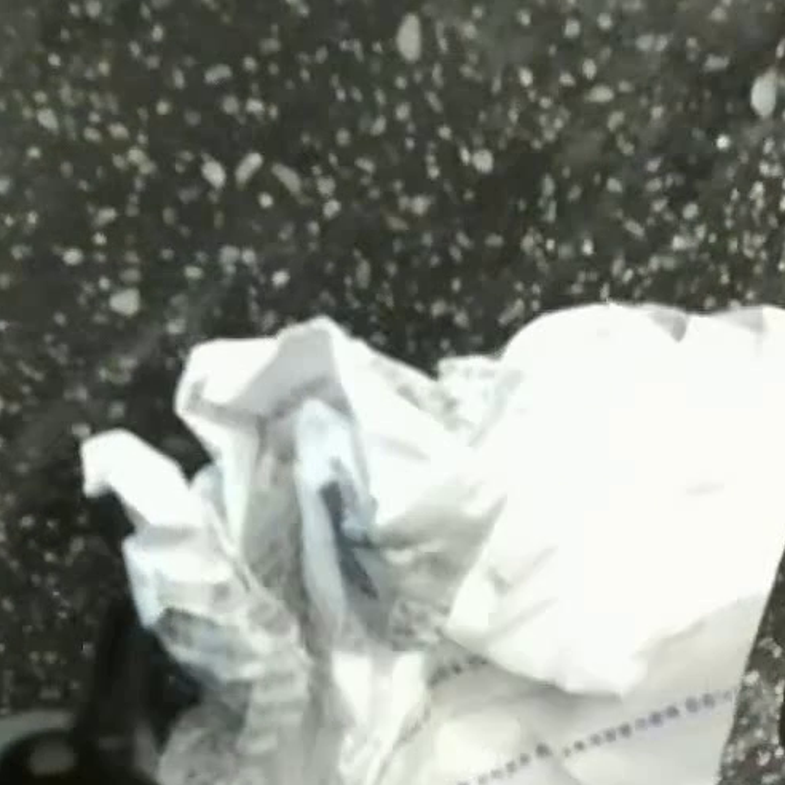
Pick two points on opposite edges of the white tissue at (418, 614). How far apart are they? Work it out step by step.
Physical size: about 8.6 cm
Opposite edges: (152, 628), (764, 596)
Size in the image = sqrt((764 - 152)^2 + (628 - 596)^2) = 613 px
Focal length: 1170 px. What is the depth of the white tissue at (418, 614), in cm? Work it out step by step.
Distance from the camera = focal length * physical size / size in the image = 1170 * 8.6 / 613 = 16.4 cm
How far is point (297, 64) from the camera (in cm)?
14.1
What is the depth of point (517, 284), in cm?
15.9
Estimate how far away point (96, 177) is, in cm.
14.4
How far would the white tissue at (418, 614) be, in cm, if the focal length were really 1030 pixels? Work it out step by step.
Distance from the camera = focal length * physical size / size in the image = 1030 * 8.6 / 613 = 14.5 cm
